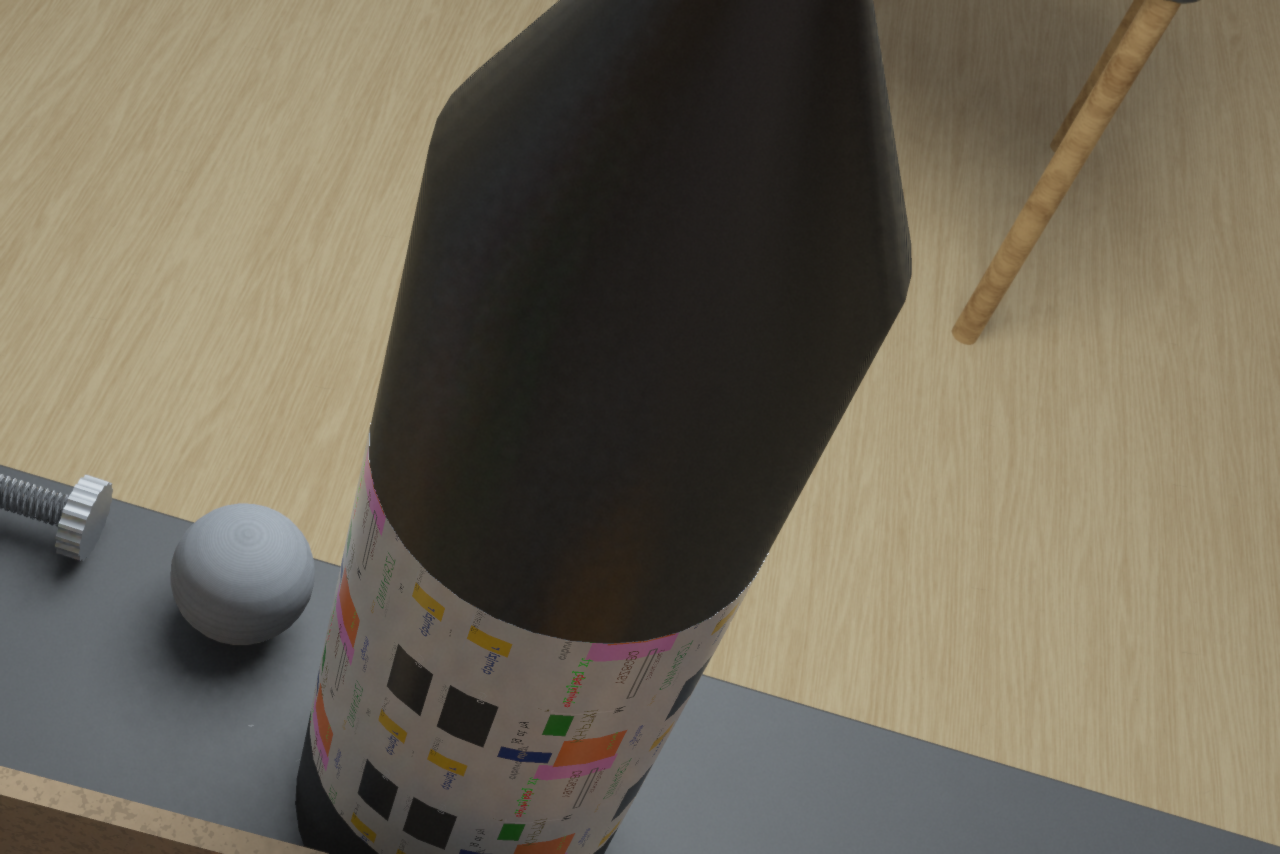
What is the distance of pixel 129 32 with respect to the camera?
1.679m

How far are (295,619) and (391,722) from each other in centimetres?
11.1

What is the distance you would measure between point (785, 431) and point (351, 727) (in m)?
0.152

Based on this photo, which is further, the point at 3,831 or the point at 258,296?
the point at 258,296

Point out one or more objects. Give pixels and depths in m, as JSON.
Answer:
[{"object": "ball", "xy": [242, 574], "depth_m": 0.450}]

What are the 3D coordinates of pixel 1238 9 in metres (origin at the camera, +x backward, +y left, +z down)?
(-2.275, -0.821, -0.572)

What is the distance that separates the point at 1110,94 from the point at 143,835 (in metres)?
1.272

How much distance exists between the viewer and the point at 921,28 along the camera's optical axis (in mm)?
2048

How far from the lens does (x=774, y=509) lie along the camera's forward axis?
12.17 inches

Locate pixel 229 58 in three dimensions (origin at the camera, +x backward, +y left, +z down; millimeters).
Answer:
(-1692, 419, -376)

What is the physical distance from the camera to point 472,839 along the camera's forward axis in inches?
15.23

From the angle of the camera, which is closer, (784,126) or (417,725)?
(784,126)

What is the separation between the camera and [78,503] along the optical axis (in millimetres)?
466

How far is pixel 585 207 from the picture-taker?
257 millimetres

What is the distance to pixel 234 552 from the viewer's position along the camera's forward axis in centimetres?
45.1

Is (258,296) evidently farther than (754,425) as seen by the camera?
Yes

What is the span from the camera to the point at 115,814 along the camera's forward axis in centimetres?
35.9

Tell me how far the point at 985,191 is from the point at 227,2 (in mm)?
853
